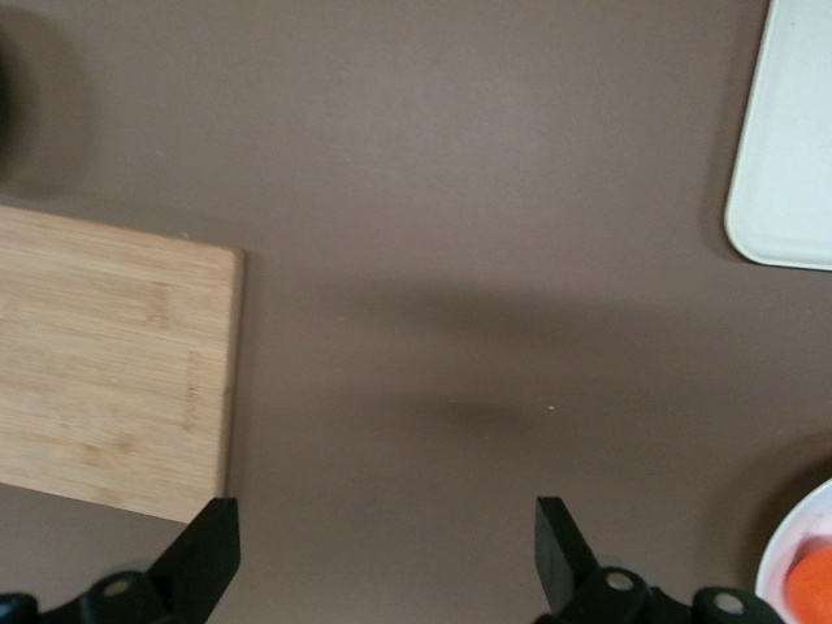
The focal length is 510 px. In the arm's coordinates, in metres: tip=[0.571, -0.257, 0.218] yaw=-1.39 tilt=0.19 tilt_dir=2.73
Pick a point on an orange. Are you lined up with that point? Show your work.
Orange: pixel (810, 579)
Spot straight below the gripper: (438, 326)
Offset right in the image ≈ 0.275 m
Offset up in the image ≈ -0.185 m
Image right, in the arm's axes = (cos(yaw), sin(yaw)) = (cos(-1.39), sin(-1.39)) = (0.180, -0.984)
Image up, in the arm's axes = (-sin(yaw), cos(yaw)) = (0.984, 0.180)
Move = offset right × image right + offset up × image up = 0.275 × (0.180, -0.984) + (-0.185) × (0.984, 0.180) = (-0.133, -0.304) m
New position = tip + move = (0.571, -0.257) + (-0.133, -0.304) = (0.438, -0.561) m
Length of the move = √((-0.133)² + (-0.304)²) = 0.332 m
Lined up (within 0.02 m)? 0.332 ≥ 0.02, so no
